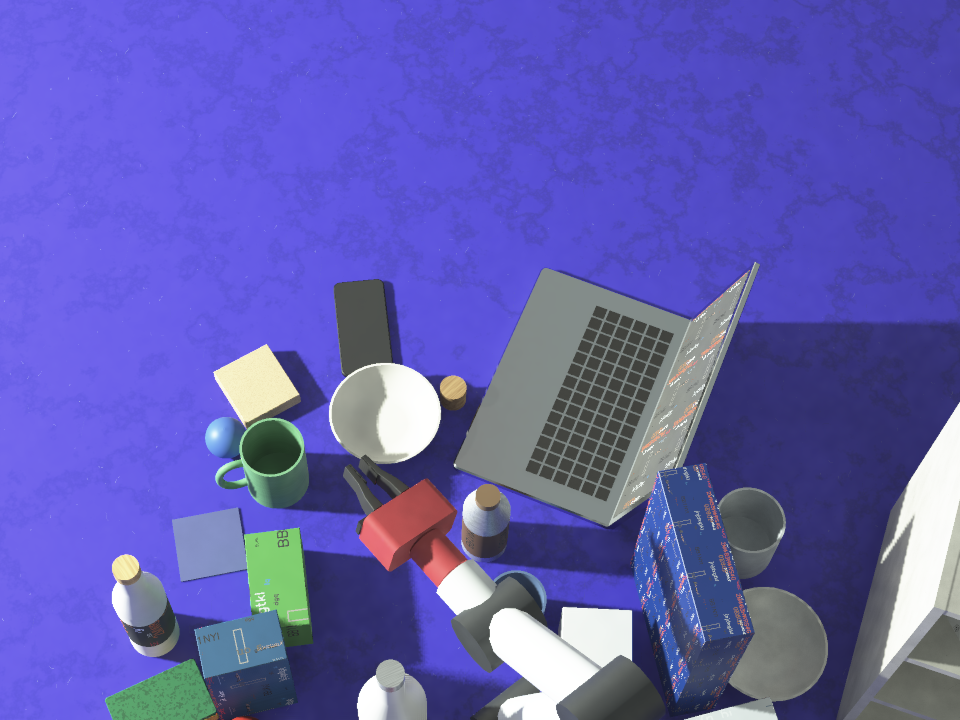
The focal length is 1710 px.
> Which one is more in the foreground, the surface at (575, 701) or the box at (257, 386)?
surface at (575, 701)
> Which one is more in the foreground, the surface at (931, 638) or the surface at (560, 399)?
surface at (931, 638)
> the depth at the bottle at (485, 523)? (in meters) Leave out the unit.
2.05
> Tell me the distance from the viewpoint to the phone at (362, 324). (in meters) Leave out the unit.
2.29
> What's the depth of the surface at (83, 298) in this frame? (in meters) Leave out the unit.
2.30
> Along the viewing direction, how far away is the surface at (645, 528)? (in meters) Leave out the unit.
2.01
> What's the length of the vector from the box at (257, 386) to the surface at (645, 528)? (in meters) Leave out the unit.
0.55
> Can you tell how far the surface at (494, 386) is from the camera? (in meters) Leave out the unit.
2.25
